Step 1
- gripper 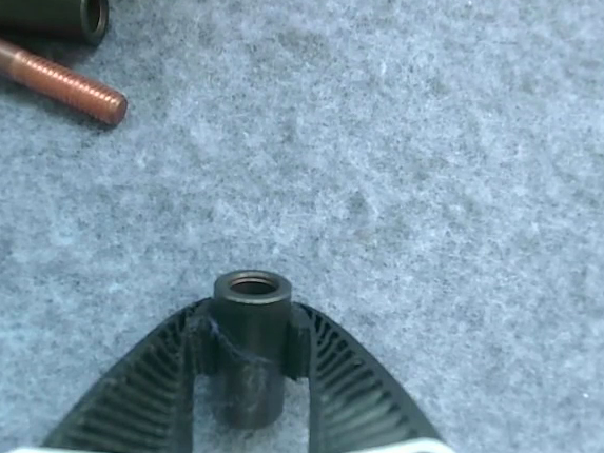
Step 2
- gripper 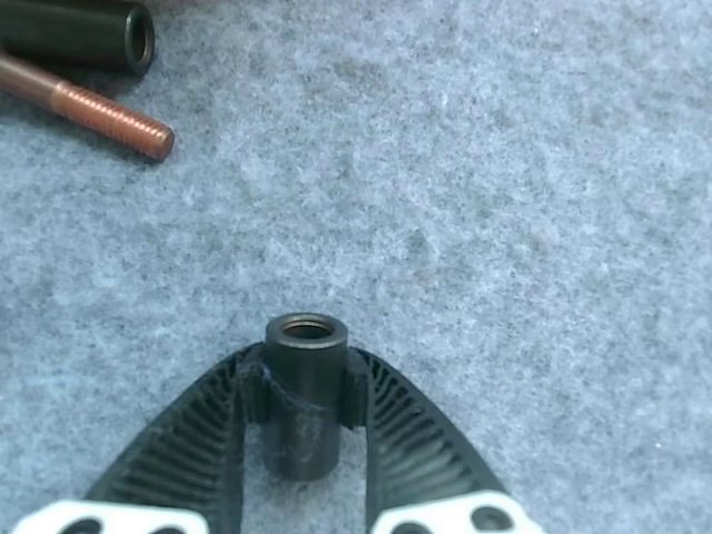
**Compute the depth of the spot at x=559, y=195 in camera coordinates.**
14 centimetres

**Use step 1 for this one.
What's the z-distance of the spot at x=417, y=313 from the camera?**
13 centimetres

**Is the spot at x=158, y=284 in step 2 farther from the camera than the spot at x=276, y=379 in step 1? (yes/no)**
yes

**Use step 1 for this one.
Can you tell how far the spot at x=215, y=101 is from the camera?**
14 centimetres

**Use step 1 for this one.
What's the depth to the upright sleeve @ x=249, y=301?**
10 centimetres

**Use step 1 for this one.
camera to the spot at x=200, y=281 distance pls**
13 centimetres

